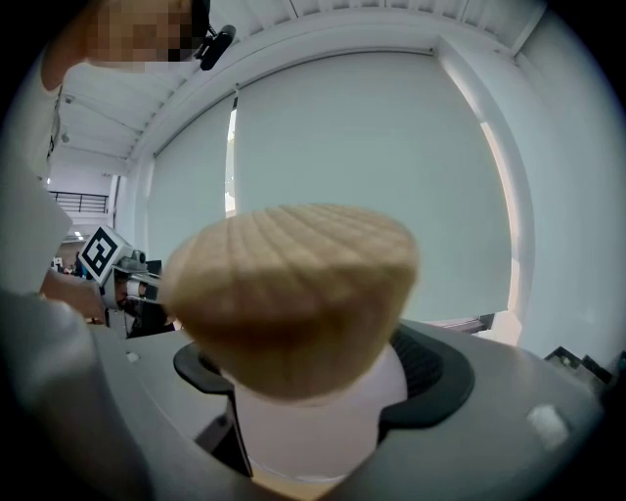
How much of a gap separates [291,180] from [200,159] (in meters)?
1.069

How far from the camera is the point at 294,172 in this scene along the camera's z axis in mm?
796

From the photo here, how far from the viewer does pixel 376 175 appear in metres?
0.669

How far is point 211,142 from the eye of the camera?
1.004 meters

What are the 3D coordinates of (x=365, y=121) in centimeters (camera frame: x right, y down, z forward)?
(28.2, -71.4, 65.8)

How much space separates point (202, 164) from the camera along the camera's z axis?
1.040 m

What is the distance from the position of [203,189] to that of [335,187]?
1109 mm

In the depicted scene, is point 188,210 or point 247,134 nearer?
point 247,134

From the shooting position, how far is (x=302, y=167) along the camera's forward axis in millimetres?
781

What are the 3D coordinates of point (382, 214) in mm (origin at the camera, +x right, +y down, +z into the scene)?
(325, -163, 665)

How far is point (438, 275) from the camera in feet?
1.950

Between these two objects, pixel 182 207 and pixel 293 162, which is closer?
pixel 293 162

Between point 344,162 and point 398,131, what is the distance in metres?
0.355

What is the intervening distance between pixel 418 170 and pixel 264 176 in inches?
34.40

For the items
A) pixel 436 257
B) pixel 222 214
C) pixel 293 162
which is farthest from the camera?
pixel 222 214

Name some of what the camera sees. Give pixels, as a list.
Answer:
- smooth white container (313, 423)
- ribbed wooden lid (290, 290)

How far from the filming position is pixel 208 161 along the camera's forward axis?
1.013 meters

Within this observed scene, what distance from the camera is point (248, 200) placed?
90.3cm
